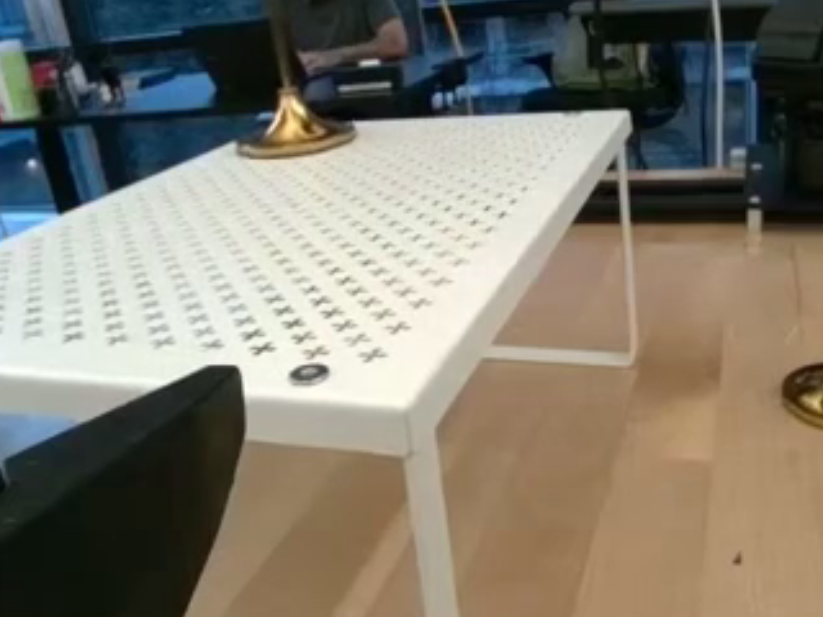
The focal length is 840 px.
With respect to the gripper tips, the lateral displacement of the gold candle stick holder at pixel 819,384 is 18.3 cm to the right.
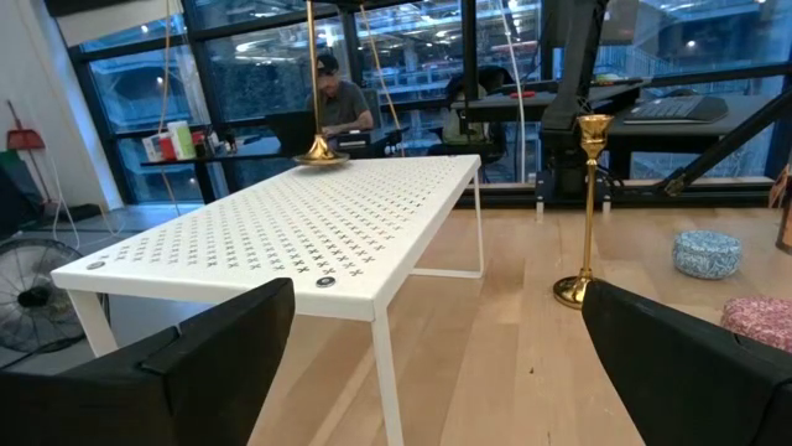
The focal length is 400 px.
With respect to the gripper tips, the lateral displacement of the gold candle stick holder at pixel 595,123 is 18.3 cm to the right.
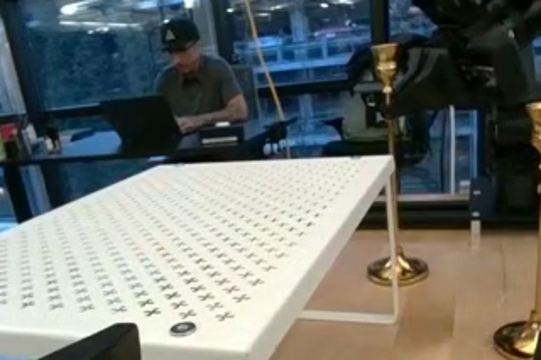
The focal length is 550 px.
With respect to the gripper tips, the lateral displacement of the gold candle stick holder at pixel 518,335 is 18.3 cm to the right.
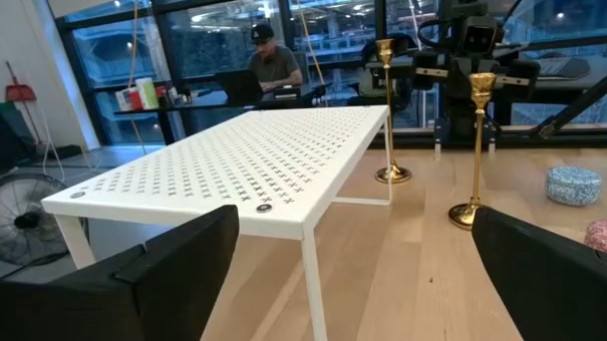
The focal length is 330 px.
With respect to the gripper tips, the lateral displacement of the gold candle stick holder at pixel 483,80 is 19.8 cm to the right.
